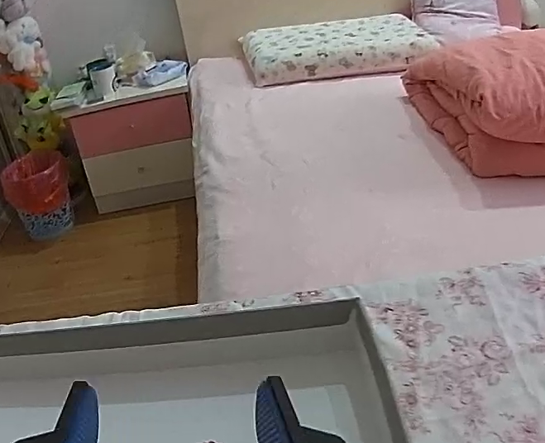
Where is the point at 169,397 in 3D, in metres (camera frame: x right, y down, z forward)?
(-0.050, 0.088, 0.241)

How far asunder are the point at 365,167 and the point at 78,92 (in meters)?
1.205

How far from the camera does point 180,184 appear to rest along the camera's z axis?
189.8 cm

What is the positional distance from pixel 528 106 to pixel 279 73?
867mm

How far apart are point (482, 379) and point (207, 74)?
5.627 feet

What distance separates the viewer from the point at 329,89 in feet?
5.010

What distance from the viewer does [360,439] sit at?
213 millimetres

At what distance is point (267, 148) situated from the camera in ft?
4.018

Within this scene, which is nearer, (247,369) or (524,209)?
(247,369)

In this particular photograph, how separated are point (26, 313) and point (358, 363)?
4.827ft

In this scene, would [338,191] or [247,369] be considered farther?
[338,191]

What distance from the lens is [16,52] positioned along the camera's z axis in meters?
1.683

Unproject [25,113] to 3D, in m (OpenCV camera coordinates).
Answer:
(-0.942, -0.440, 1.791)

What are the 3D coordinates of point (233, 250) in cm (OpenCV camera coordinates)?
(-6.8, 5.0, 89.6)

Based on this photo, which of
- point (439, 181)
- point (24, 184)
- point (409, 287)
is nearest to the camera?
point (409, 287)

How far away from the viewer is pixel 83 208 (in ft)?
6.500

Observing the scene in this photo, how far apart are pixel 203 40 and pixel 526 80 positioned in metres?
1.317

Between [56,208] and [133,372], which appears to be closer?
[133,372]

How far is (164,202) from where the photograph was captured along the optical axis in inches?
76.12

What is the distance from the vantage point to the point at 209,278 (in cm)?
84.5

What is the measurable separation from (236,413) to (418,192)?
843 millimetres

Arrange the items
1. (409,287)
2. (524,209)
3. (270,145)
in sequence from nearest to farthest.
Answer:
(409,287)
(524,209)
(270,145)

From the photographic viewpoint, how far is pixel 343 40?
165.6cm
